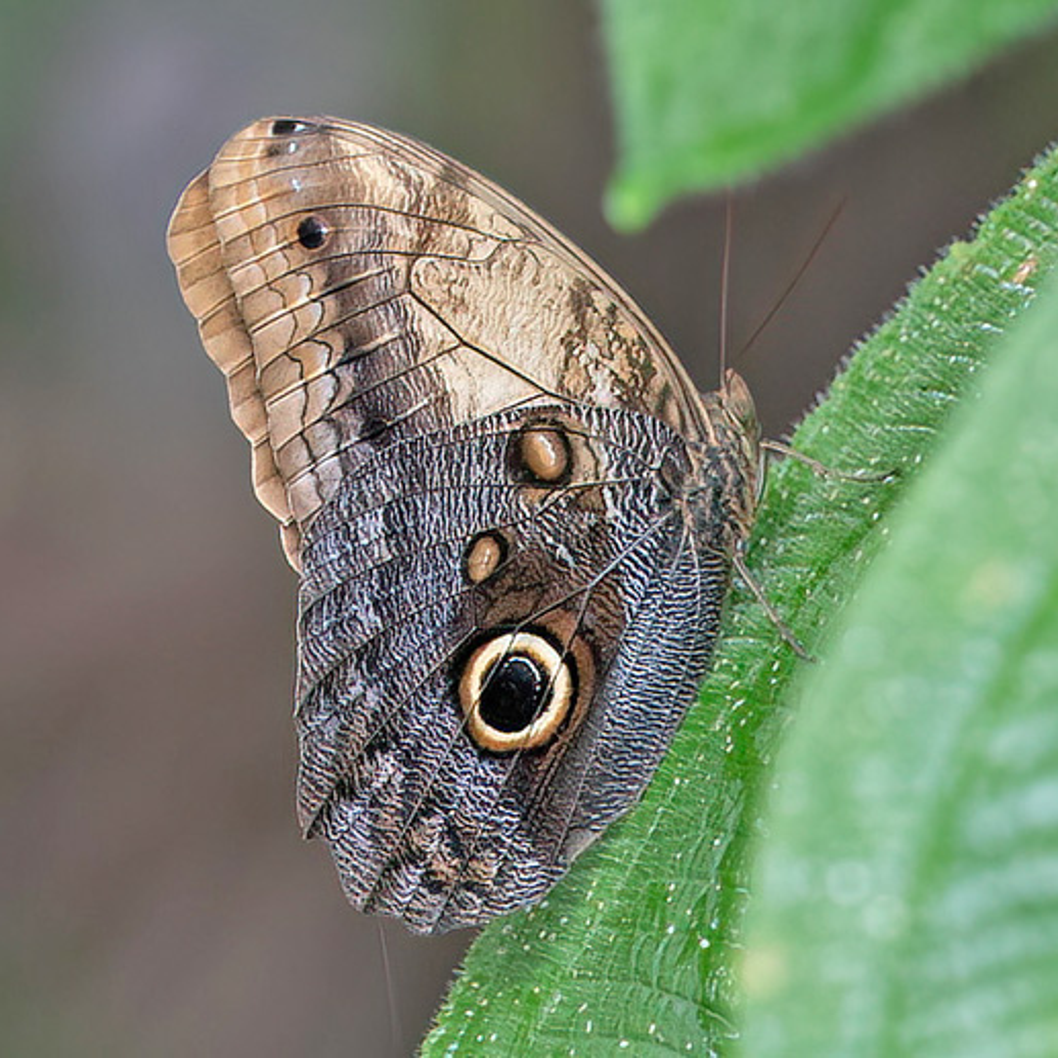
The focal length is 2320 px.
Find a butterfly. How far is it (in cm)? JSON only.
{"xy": [463, 504], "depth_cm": 27.2}
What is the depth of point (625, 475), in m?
0.277
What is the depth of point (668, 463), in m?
0.278
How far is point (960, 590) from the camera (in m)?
0.138
